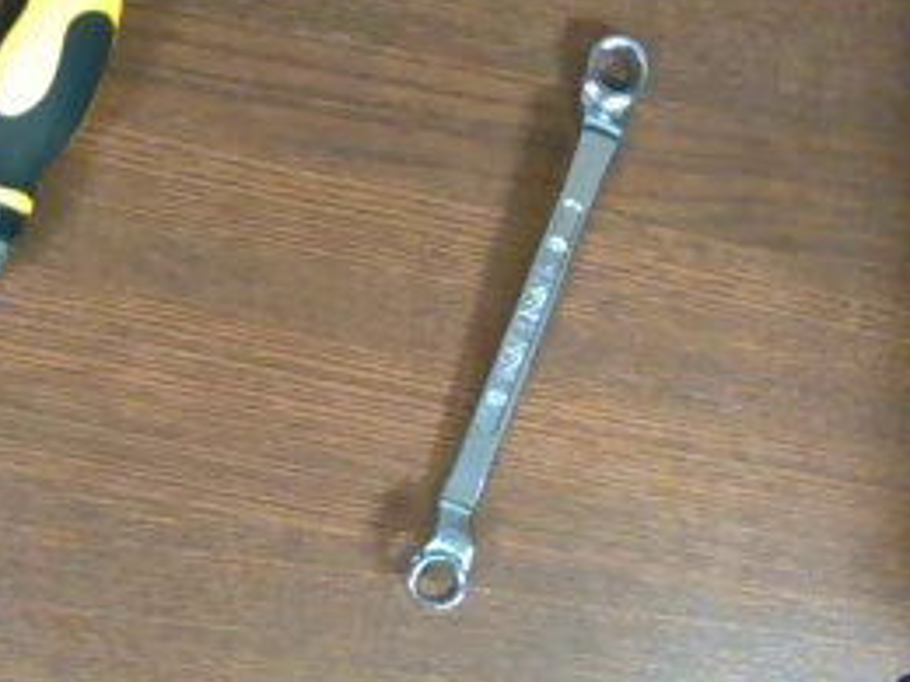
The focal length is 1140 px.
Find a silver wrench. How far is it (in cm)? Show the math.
Position in the image: (617, 68)
Edge pixels: (430, 608), (629, 40)
Size in pixels = sqrt((629 - 430)**2 + (608 - 40)**2) = 602 px
Real size ~ 16.9 cm
Distance from the camera = focal length * real size / size in pixels = 1140 * 16.9 / 602 = 32.0 cm
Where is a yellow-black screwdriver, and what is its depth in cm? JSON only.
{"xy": [43, 54], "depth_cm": 26.9}
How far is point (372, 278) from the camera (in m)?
0.311
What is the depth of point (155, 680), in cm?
29.7
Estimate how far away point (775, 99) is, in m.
0.334
